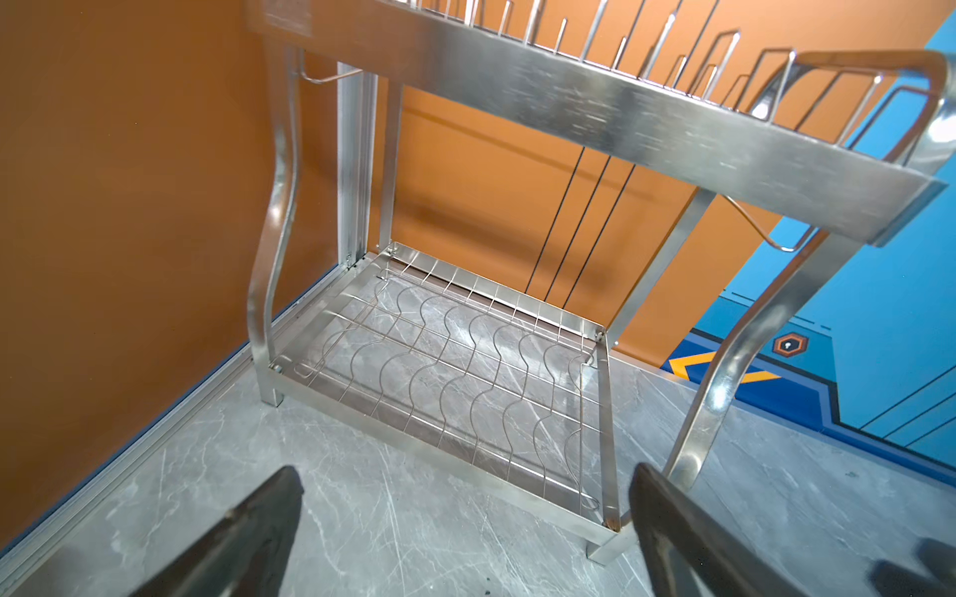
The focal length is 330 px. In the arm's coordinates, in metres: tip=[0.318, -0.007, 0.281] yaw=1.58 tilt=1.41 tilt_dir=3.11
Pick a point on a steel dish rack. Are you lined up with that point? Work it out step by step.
Steel dish rack: at (466, 371)
Going straight down, the gripper lands: below the image
Gap right in the image ≈ 0.068 m
Gap up in the image ≈ 0.275 m
Image right, in the arm's axes = (cos(yaw), sin(yaw)) = (cos(1.58), sin(1.58)) = (-0.009, 1.000)
Image up, in the arm's axes = (-sin(yaw), cos(yaw)) = (-1.000, -0.009)
Move = gap right × image right + gap up × image up = 0.068 × (-0.009, 1.000) + 0.275 × (-1.000, -0.009) = (-0.276, 0.066) m
New position = tip + move = (0.318, -0.007) + (-0.276, 0.066) = (0.042, 0.059) m
Distance to move = √((-0.276)² + 0.066²) = 0.284 m
Lined up (within 0.02 m)? 0.284 ≥ 0.02, so no
